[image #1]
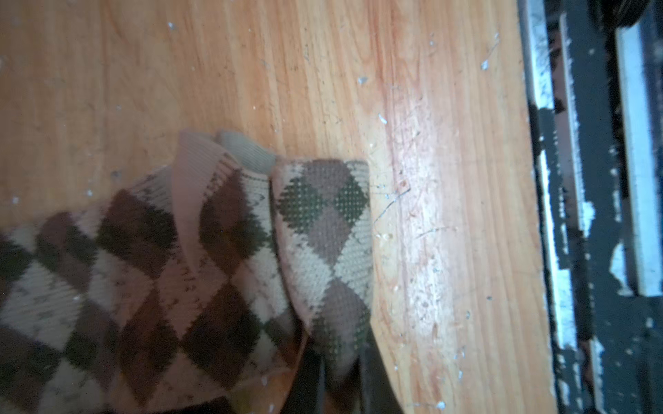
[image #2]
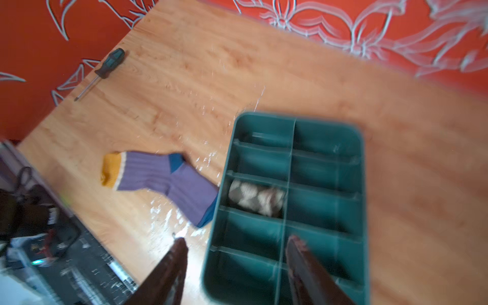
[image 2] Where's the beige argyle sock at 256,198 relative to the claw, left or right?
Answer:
right
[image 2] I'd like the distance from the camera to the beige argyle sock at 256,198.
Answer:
approximately 30.9 centimeters
